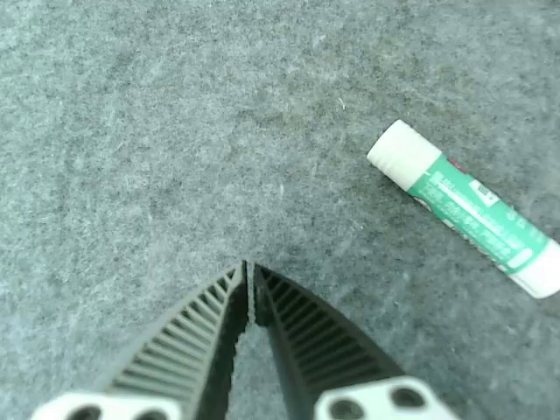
distance from camera to the spot at pixel [549, 261]? -> 13.5 centimeters
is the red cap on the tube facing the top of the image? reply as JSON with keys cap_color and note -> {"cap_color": "white", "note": "The cap isn't red; the white end of the tube points toward the upper left."}
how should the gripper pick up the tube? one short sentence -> Align the fingers across its narrow width and grip gently around the middle.
Can you tell if the spot at pixel [73, 45] is more than 7 centimeters away from the camera? Yes or no? -> yes
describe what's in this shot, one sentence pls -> A wrist-camera view of a gray felt-like surface with a green and white glue-stick-like tube lying on the right and the dark ribbed gripper fingers at the bottom.
How far away does the spot at pixel [494, 63] sit from the point where this was shot? -> 17.7 centimeters
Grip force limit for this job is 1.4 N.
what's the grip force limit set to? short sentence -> The grip force limit is 1.4 N.
